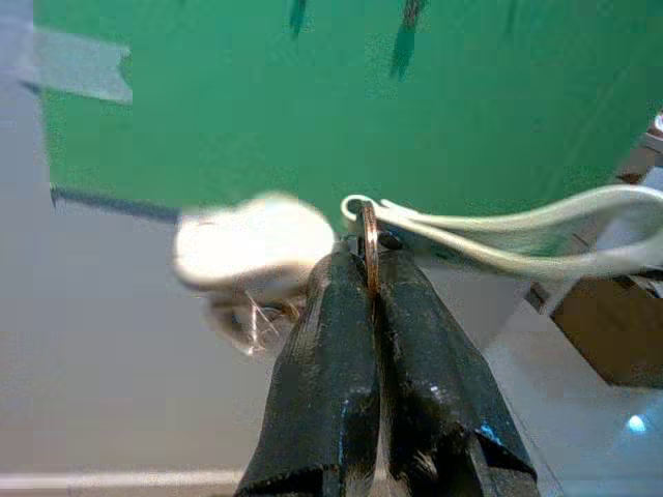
**Is the point at (x=19, y=138) in excess of 600 mm from the lens? (yes/no)**
No

**Tell me which of the point at (x=44, y=121) and the point at (x=68, y=257) sits nearer to the lens.**
The point at (x=44, y=121)

**What's the depth to the point at (x=586, y=103)?**
About 445 mm

**Less than 270 mm from the camera: is that where the point at (x=343, y=142) is? (yes/no)**
No

**How far into the scene is the point at (x=186, y=95), counting from the camera?**
About 394 mm

**What distance is the point at (x=148, y=184) from the camera at?**
About 436 mm

